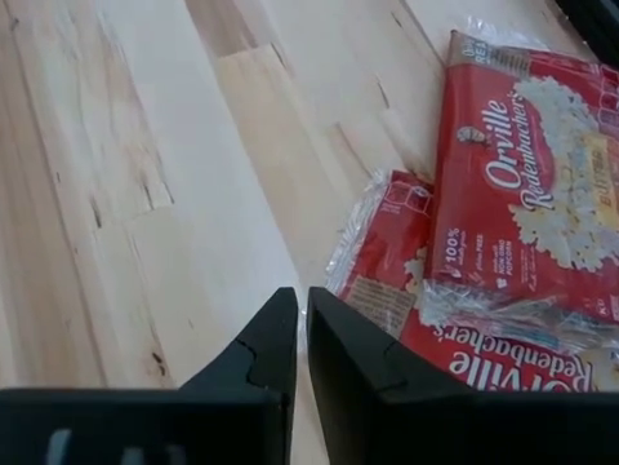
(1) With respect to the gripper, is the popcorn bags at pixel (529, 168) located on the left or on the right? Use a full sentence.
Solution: The popcorn bags at pixel (529, 168) lies to the gripper's right.
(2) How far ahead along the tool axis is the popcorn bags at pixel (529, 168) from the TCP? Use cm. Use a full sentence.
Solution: To be level with the popcorn bags at pixel (529, 168), the gripper must still advance 10.8 centimeters.
